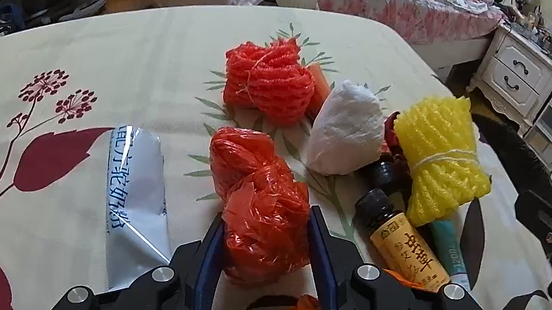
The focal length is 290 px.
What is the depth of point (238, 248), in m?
0.095
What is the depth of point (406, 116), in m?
0.149
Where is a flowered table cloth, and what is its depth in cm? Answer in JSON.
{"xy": [73, 66], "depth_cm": 24.0}
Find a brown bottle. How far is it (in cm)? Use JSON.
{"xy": [401, 246], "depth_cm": 13.0}
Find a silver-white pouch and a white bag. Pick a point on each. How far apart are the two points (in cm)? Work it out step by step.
Silver-white pouch: at (135, 189), depth: about 13.3 cm
White bag: at (347, 132), depth: about 15.1 cm
Offset across the image: about 11.1 cm
Depth offset = 15.1 - 13.3 = 1.8 cm
Total distance = sqrt(offset across the image^2 + depth offset^2) = sqrt(11.1^2 + 1.8^2) = 11.2 cm
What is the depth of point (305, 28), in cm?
33.7
